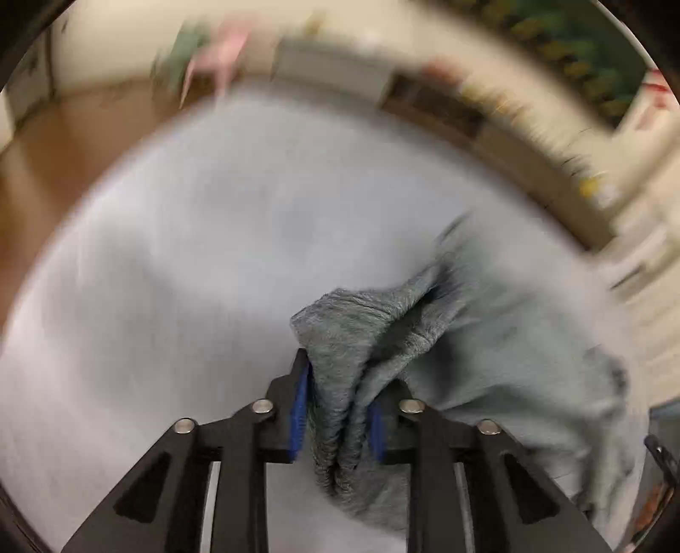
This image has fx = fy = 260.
The distance from the camera to the surface at <480, 140> comes out to 100.3 cm.
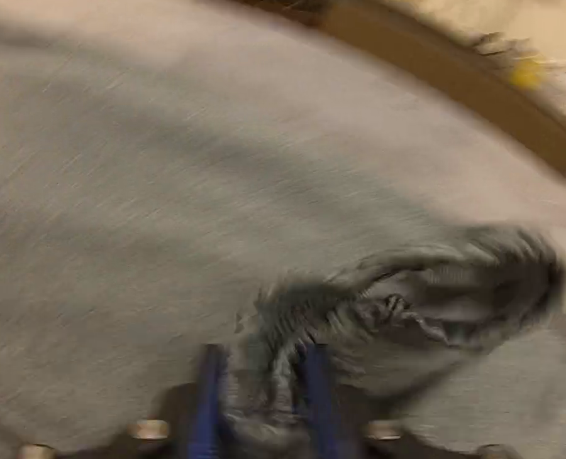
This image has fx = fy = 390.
The distance from the camera to the surface at <504, 360> comes out to 20.5 cm.
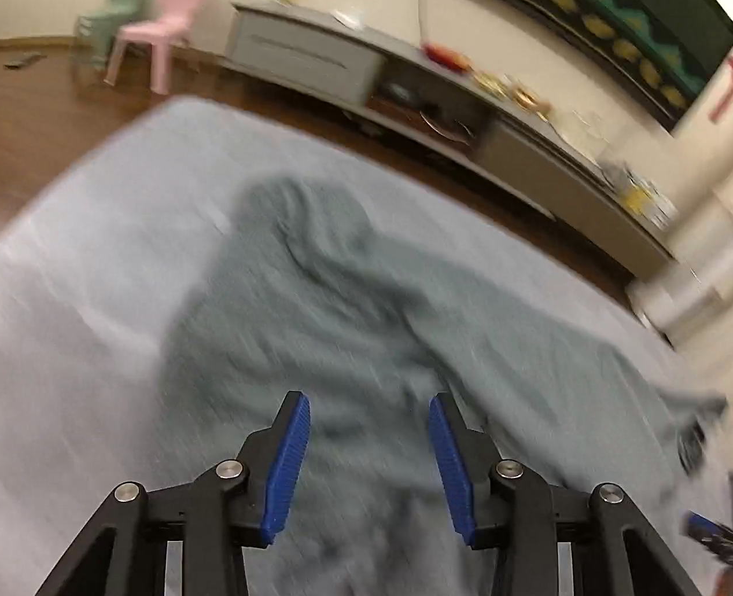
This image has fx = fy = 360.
The distance from the camera to the surface at <542, 203> comes out to 130.5 cm.
